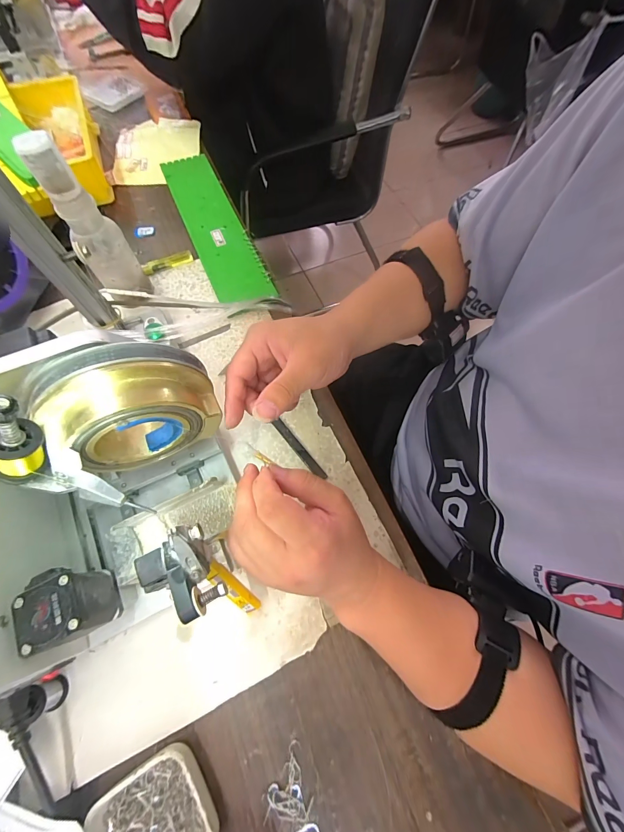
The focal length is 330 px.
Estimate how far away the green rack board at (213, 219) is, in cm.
51.3
